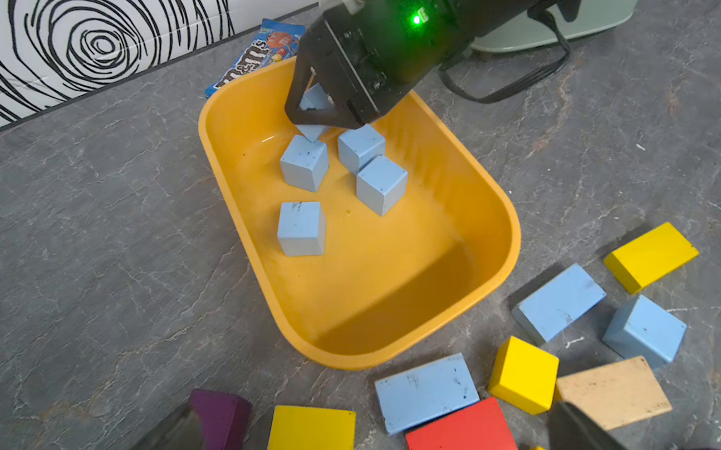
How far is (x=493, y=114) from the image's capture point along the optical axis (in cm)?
37.3

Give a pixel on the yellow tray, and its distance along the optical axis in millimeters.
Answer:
(392, 283), 286 millimeters

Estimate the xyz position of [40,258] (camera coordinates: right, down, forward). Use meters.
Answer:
(-0.255, 0.024, 0.311)

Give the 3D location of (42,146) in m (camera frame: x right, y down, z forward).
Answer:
(-0.308, -0.073, 0.370)

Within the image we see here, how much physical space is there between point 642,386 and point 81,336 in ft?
1.215

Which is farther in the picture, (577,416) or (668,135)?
(668,135)

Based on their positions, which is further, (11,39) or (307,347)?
(11,39)

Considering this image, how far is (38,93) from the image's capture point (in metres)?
0.415

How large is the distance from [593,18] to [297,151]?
1.170ft

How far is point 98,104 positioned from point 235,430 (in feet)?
1.146

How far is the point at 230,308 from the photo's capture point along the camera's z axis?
0.285 m

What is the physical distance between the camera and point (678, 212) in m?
0.310

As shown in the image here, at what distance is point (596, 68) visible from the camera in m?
0.402

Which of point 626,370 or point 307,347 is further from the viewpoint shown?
point 626,370

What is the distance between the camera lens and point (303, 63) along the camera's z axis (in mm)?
251

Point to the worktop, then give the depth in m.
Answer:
[16,267], 0.307 m

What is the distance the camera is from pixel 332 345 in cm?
26.5

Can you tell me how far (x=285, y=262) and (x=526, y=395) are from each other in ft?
0.606

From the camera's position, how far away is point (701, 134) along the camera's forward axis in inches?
13.83

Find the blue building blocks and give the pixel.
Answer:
(303, 228)
